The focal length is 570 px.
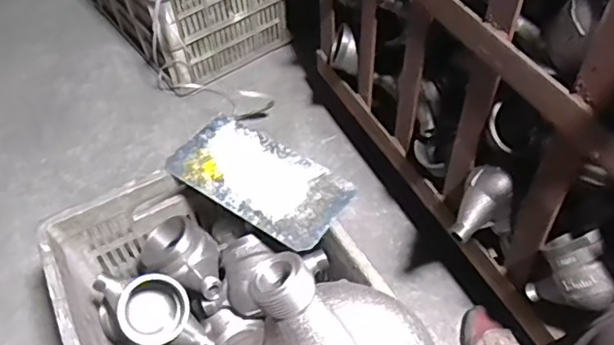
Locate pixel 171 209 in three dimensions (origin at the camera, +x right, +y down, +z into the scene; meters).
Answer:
(-0.187, 0.051, 0.785)

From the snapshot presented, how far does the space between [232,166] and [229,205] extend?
6.6cm

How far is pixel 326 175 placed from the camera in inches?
28.59

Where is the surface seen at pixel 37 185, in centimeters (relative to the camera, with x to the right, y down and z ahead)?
(-51.8, 2.5, 109.7)

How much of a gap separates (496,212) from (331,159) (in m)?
0.45

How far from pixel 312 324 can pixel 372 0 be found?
698 millimetres

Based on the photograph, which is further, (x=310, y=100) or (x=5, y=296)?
(x=310, y=100)

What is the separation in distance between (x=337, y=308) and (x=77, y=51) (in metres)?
1.30

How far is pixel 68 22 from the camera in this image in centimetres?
143.9

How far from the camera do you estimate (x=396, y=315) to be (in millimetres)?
253

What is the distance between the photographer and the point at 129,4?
1184 mm

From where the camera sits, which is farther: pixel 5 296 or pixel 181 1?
pixel 181 1

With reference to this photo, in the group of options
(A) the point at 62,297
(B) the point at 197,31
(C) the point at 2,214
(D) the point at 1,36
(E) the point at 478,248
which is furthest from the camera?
(D) the point at 1,36

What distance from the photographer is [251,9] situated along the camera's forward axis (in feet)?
3.97

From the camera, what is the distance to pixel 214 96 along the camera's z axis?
1.22m

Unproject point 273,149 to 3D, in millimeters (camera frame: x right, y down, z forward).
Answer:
(-44, -31, 758)

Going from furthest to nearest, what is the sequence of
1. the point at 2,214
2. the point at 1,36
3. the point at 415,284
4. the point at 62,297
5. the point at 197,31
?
the point at 1,36, the point at 197,31, the point at 2,214, the point at 415,284, the point at 62,297

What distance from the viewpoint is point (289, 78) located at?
1246 mm

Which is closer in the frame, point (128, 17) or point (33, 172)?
point (33, 172)

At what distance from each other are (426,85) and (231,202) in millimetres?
344

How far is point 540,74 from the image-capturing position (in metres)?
0.56

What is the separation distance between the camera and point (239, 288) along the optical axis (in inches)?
27.22

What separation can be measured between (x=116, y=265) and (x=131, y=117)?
45.7 centimetres
